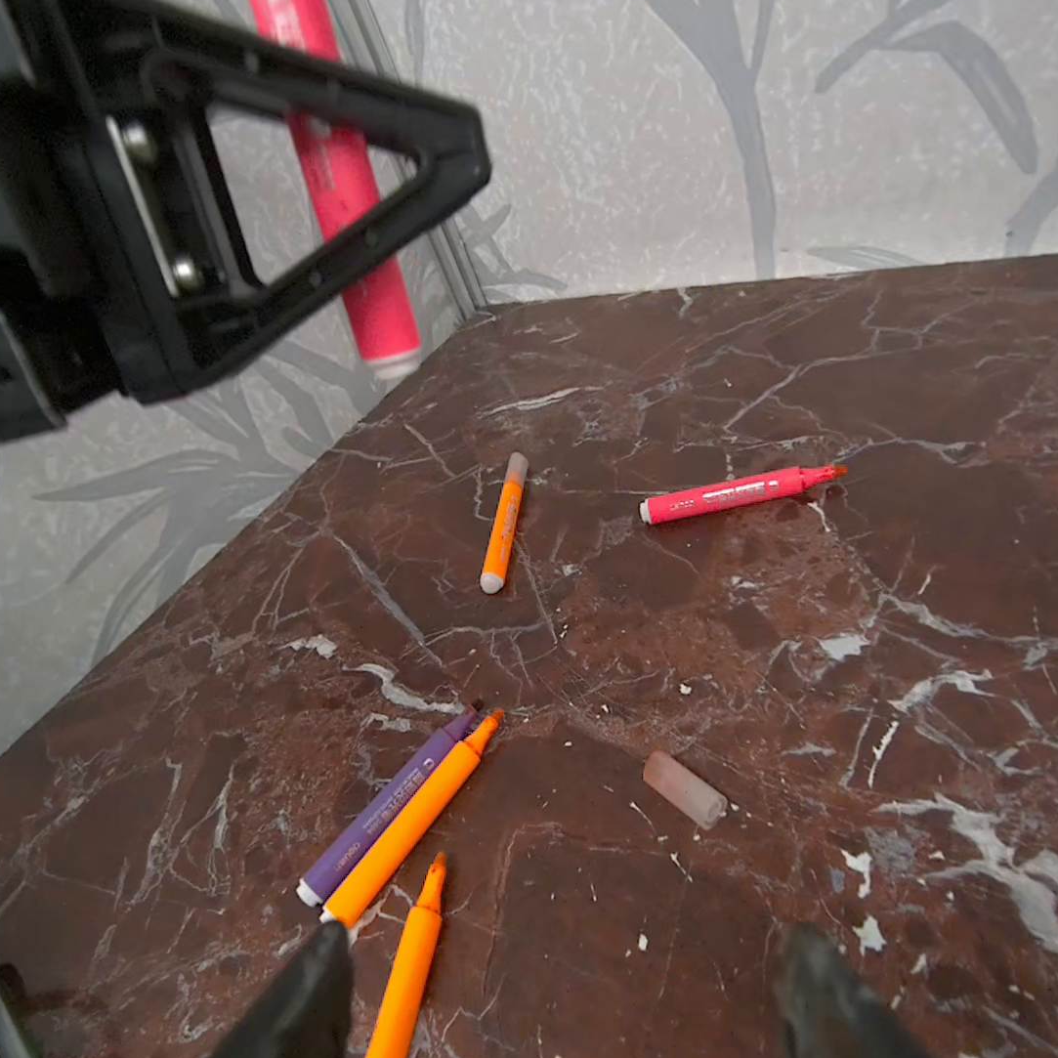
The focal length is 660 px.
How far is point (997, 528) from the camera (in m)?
0.333
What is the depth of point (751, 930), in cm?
24.9
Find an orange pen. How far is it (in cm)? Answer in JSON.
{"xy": [520, 462], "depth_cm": 51.8}
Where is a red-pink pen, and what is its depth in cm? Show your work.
Position in the image: (781, 483)
Endpoints: (640, 514), (846, 469)
Size in the image = √((846 − 640)² + (514 − 469)²) = 211 px
Physical size ≈ 12.4 cm
Depth = focal length × physical size ÷ size in the image = 660 × 12.4 ÷ 211 = 38.8 cm
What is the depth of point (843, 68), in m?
0.509
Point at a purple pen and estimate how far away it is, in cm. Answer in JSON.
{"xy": [351, 845], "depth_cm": 32.1}
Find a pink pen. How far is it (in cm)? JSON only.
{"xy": [338, 210], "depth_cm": 14.8}
